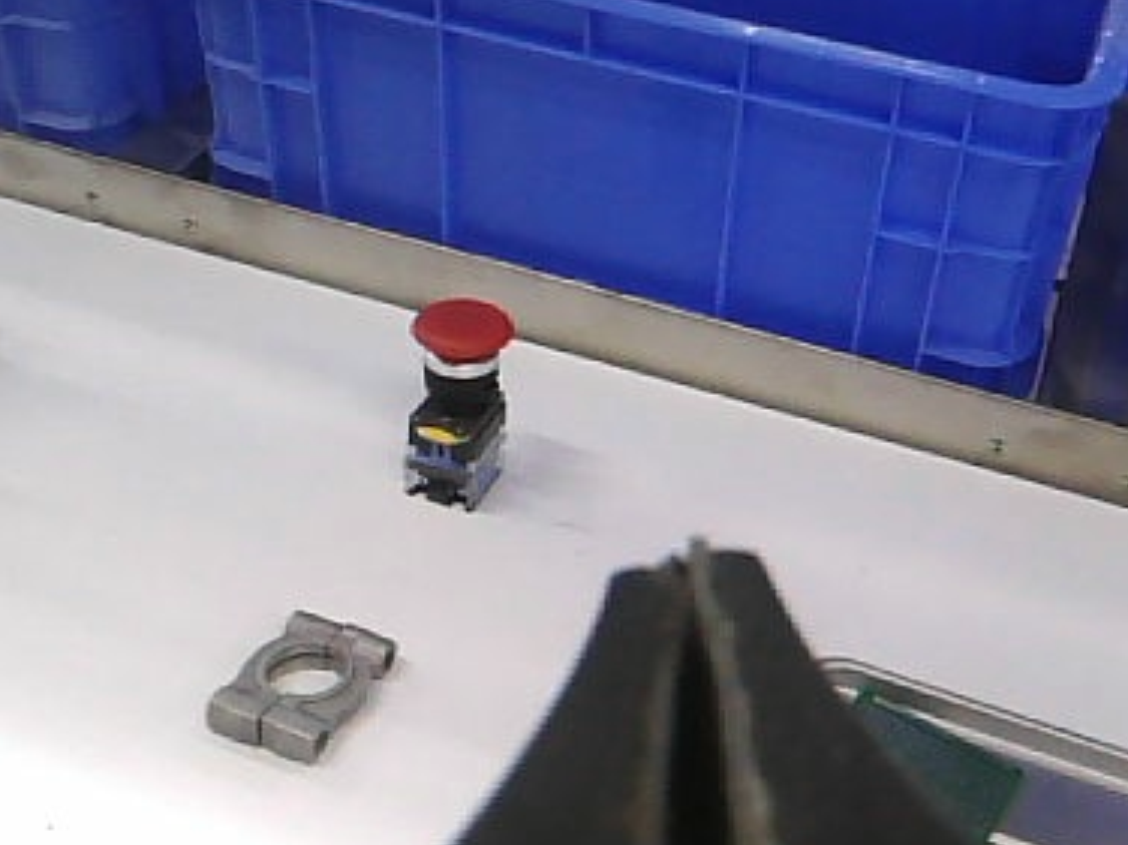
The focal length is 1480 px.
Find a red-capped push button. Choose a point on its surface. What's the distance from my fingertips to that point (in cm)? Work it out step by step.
Where the fingertips would meet: at (700, 672), depth ≈ 11.7 cm
Red-capped push button: at (461, 329), depth ≈ 56.0 cm
Forward = object depth - fingertip depth = 56.0 - 11.7 = 44.3 cm
Right of the fingertips ≈ -7.9 cm
Down from the fingertips ≈ -0.8 cm
Total distance = √(forward² + right² + down²) = √(44.3² + (-7.9)² + (-0.8)²) = 45.0 cm
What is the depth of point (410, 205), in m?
0.705
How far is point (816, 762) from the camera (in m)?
0.083
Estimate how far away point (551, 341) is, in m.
0.700
